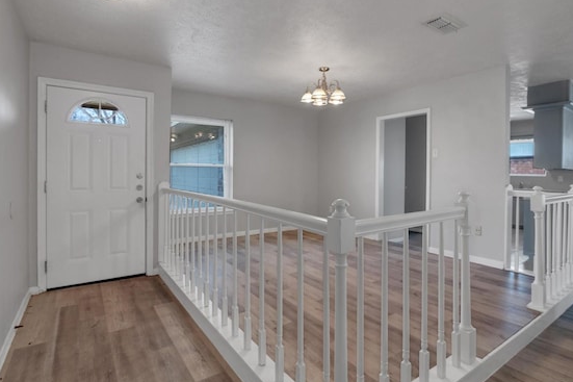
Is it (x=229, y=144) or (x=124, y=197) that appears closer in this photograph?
(x=124, y=197)

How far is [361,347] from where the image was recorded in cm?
124

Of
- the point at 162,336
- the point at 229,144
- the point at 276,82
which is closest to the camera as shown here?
the point at 162,336

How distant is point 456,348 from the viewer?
5.40 ft

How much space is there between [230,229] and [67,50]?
10.8 feet

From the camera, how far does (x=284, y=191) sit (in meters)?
5.76

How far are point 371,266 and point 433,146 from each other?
1837 millimetres

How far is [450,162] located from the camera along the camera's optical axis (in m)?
3.96

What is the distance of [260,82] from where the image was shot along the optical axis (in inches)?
166

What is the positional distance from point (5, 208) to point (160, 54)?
6.34 ft

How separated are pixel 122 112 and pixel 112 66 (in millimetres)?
475

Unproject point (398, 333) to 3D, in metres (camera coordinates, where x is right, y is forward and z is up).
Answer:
(0.75, 2.13, -0.95)

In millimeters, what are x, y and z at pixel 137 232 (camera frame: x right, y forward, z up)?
(-1577, 3430, -438)

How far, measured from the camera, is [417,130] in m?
5.86

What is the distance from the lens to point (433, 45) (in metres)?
2.92

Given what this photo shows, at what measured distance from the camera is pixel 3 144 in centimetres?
208

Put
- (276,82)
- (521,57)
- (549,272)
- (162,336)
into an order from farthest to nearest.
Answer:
(276,82) → (521,57) → (549,272) → (162,336)

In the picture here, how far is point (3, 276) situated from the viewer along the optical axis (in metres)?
2.08

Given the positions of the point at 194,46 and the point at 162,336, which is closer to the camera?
the point at 162,336

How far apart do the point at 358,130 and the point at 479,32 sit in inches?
104

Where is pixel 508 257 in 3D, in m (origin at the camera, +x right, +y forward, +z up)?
(2.46, 3.48, -0.74)

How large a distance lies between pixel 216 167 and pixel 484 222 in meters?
3.82

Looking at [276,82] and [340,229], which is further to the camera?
[276,82]
